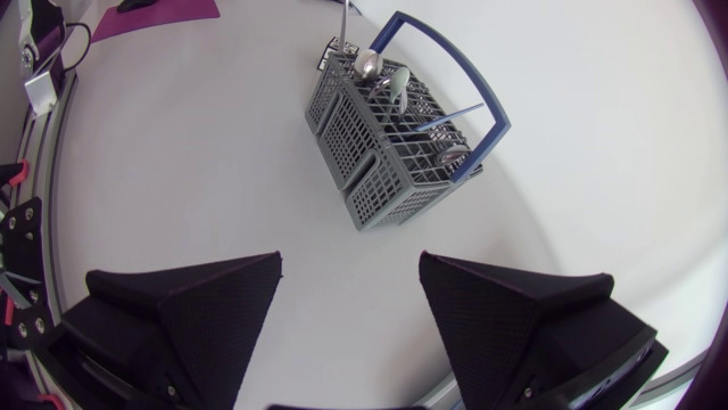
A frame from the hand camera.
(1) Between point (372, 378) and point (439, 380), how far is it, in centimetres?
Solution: Approximately 10 centimetres.
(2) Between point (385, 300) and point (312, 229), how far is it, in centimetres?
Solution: Approximately 12 centimetres.
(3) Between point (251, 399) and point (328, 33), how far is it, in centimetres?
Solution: Approximately 76 centimetres.
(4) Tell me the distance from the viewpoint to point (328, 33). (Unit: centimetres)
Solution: Approximately 60 centimetres.
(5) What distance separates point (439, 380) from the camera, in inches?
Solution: Approximately 10 inches.
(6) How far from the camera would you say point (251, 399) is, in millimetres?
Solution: Approximately 173 millimetres.
